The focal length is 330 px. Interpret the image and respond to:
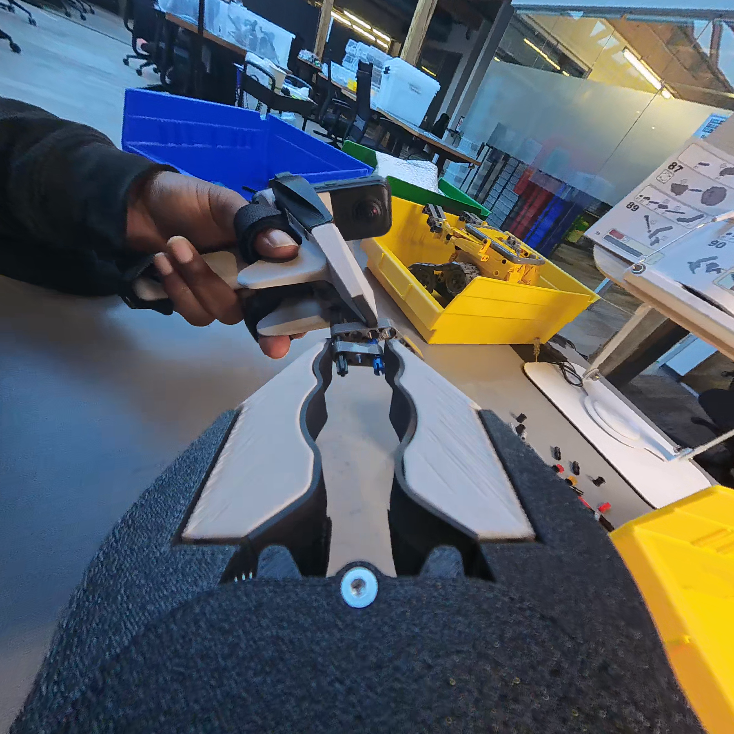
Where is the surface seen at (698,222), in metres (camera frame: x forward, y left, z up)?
(0.352, -0.348, 0.152)

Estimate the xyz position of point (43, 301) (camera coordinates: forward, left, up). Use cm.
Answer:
(24.4, 24.1, 4.9)

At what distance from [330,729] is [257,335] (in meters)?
0.20

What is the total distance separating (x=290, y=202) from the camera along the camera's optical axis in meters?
0.19

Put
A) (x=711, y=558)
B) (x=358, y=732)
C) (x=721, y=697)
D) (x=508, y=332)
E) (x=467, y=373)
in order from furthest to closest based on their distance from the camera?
(x=508, y=332), (x=467, y=373), (x=711, y=558), (x=721, y=697), (x=358, y=732)

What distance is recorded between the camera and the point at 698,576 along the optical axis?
25.4cm

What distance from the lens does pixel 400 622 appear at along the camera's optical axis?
0.05 meters

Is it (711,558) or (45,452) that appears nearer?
(45,452)

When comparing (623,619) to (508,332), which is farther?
(508,332)

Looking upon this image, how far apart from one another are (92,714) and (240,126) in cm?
67.1

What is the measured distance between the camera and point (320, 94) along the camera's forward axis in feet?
15.68

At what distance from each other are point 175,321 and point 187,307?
0.09 meters

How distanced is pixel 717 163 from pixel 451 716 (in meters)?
0.54

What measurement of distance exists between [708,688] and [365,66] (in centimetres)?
386.8

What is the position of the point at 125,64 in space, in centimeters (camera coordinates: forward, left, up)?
(382.2, 277.8, 348.2)

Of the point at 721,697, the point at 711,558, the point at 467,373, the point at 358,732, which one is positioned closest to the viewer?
the point at 358,732

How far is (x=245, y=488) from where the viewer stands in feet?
0.23

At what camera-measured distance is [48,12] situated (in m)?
4.10

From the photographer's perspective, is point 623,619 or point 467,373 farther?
point 467,373

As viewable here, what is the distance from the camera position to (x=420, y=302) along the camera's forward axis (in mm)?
391

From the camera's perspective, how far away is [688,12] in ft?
10.07

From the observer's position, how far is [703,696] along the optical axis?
0.17 meters

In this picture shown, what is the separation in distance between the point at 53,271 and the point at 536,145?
571.2 centimetres
